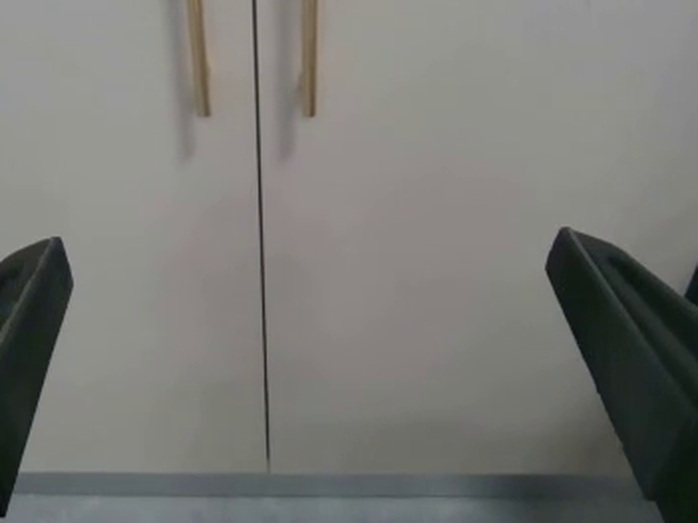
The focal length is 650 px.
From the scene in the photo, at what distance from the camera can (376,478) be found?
803 mm

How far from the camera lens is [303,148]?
530 millimetres

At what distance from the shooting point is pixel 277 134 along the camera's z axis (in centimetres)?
52.1

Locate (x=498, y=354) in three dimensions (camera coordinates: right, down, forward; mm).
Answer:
(147, 94, 671)

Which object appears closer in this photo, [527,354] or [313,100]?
[313,100]

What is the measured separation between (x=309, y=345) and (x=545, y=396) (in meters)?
0.26

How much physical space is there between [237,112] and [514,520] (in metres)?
0.62

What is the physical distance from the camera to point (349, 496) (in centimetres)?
82.7

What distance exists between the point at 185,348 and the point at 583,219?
38.6cm

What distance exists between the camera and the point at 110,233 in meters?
0.55

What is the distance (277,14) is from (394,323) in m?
0.30

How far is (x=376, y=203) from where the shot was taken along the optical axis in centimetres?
56.4

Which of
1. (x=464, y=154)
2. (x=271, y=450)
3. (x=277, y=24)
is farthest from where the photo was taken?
(x=271, y=450)

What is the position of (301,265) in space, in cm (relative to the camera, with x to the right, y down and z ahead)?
(-4.5, 0.4, 59.1)

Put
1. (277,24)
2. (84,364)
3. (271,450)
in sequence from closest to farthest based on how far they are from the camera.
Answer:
(277,24), (84,364), (271,450)

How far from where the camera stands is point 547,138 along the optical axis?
0.55 metres

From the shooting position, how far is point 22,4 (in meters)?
0.45

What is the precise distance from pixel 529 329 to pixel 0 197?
50.4cm

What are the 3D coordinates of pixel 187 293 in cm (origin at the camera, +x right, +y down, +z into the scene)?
(-15.1, 3.0, 59.6)

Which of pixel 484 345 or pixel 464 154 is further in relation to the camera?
pixel 484 345

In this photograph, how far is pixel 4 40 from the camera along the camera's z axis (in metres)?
0.46

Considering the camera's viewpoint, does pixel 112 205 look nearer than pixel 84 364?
Yes

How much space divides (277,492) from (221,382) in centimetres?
22.9
